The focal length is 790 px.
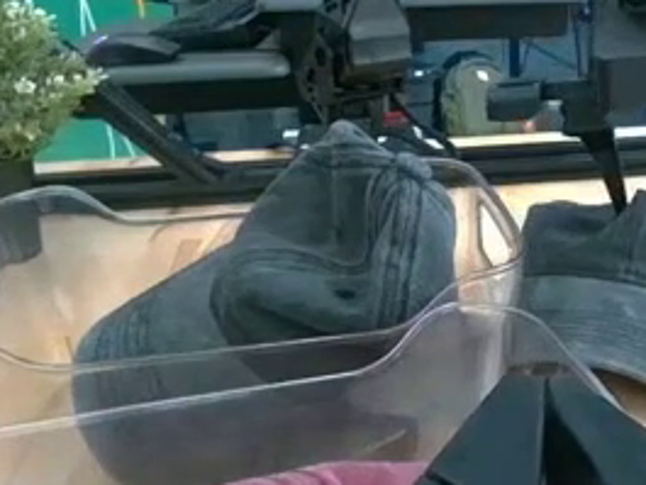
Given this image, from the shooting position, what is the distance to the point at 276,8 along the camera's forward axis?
116.1cm

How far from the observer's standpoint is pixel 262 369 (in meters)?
0.320

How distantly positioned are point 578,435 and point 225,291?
0.280 meters

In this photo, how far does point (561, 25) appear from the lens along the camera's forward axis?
41.49 inches

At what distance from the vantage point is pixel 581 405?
0.088m

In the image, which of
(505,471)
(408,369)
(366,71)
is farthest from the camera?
(366,71)

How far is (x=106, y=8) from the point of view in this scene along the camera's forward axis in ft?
12.573

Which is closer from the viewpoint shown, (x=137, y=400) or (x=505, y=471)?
(x=505, y=471)

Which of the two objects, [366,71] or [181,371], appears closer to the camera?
[181,371]

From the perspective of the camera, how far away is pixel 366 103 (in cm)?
72.3

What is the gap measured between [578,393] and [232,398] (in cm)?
24.0

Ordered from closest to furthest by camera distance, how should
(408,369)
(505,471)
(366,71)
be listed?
(505,471)
(408,369)
(366,71)

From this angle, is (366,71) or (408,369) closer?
(408,369)

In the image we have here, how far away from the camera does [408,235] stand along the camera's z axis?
319 mm

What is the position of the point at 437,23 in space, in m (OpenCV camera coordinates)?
(0.158, -0.296, 1.068)

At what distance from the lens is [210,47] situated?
1207mm

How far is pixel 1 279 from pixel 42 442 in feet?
0.401

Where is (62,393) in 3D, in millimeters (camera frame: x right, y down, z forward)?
(-104, 62, 348)

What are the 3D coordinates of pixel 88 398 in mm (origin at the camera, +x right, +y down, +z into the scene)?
(-92, 64, 342)

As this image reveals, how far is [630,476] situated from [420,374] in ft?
0.813

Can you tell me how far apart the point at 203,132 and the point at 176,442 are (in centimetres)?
85.5

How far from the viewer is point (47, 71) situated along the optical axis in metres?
0.614

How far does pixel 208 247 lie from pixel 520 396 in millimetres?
585
